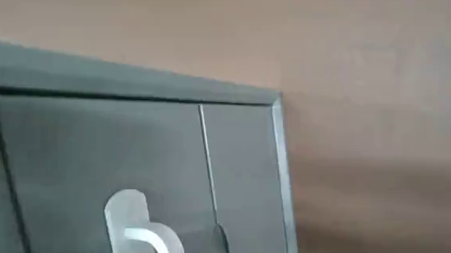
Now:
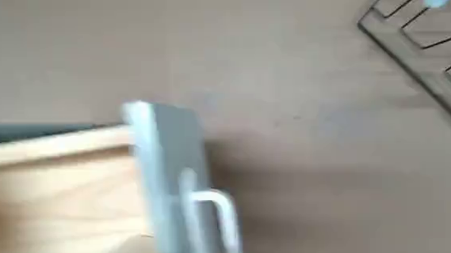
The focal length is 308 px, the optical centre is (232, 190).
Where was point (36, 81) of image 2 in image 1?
[211, 39]
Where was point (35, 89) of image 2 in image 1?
[209, 49]
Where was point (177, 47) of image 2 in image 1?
out of view
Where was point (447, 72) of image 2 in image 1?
out of view
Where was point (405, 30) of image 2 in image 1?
out of view
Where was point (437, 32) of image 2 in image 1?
out of view
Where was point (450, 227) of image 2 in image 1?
out of view
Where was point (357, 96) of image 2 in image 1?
out of view
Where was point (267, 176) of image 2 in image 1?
out of view
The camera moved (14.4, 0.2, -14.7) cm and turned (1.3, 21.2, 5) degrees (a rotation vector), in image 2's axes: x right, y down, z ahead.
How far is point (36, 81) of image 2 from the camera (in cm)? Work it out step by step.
Match in image 1: (211, 39)
Lens distortion: small
Corrected for the turn = (211, 39) rotated by (-1.3, -21.2, -5) degrees = (74, 40)
Shift in y = 40 - 81 = -41 px
Pixels from centre = 40 - 190 = -150 px
Depth = (focal length × move down - pixels from centre × move ahead) / shift = (308 × 0.2 - (-150) × (-14.7)) / (-41) = (61.6 - 2205) / (-41) = -2143.4 / (-41) = 52.3 cm
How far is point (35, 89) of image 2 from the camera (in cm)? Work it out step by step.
Match in image 1: (209, 49)
Lens distortion: small
Corrected for the turn = (209, 49) rotated by (-1.3, -21.2, -5) degrees = (72, 50)
Shift in y = 50 - 89 = -39 px
Pixels from centre = 50 - 190 = -140 px
Depth = (focal length × move down - pixels from centre × move ahead) / shift = (308 × 0.2 - (-140) × (-14.7)) / (-39) = (61.6 - 2058) / (-39) = -1996.4 / (-39) = 51.2 cm
